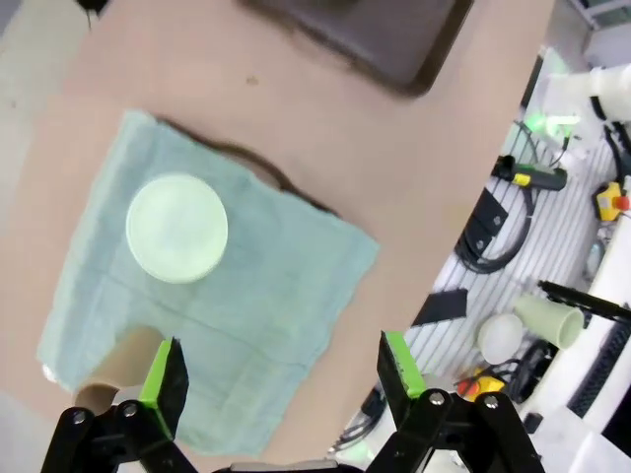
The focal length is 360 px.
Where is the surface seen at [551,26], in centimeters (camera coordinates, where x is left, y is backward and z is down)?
(-138.1, -141.3, -123.7)

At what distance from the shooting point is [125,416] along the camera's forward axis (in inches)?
3.54

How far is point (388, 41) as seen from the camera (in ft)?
1.385

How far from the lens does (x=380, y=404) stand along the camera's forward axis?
2.097ft

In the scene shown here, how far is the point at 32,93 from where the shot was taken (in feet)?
3.432

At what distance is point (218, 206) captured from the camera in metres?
0.376

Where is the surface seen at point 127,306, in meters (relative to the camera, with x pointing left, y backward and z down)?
(0.235, -0.421, 0.082)

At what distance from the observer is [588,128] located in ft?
1.848

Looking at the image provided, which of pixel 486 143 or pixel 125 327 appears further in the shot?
pixel 486 143

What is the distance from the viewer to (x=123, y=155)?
37.4 cm

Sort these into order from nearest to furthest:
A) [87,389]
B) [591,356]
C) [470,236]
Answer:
[87,389], [470,236], [591,356]

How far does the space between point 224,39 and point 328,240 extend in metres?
0.288

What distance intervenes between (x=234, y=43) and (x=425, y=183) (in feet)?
1.033

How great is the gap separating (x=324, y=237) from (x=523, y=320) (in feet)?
1.775

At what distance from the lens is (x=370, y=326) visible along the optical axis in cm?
49.5

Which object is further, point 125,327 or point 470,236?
point 470,236

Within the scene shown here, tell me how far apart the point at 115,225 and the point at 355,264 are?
31.0cm

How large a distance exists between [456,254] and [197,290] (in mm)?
489

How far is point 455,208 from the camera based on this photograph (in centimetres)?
48.7

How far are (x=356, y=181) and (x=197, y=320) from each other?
10.75 inches

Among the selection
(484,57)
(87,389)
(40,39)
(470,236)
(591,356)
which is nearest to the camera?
(87,389)

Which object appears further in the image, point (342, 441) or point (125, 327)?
point (342, 441)

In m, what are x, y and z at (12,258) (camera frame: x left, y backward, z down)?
(0.423, -0.387, 0.021)
